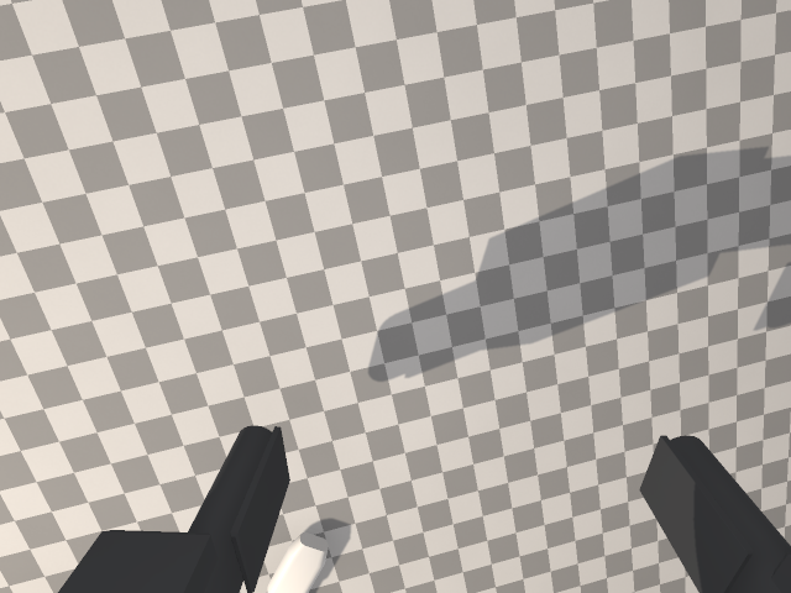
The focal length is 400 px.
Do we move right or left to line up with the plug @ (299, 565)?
left
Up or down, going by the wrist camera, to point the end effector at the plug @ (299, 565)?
down
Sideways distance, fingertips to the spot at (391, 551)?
0.8 inches left
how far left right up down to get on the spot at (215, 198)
2.9 inches left and 2.4 inches up
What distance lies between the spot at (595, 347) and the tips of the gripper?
approximately 2.7 inches
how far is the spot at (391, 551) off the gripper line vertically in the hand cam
2.7 inches down
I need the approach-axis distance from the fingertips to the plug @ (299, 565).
approximately 0.2 inches
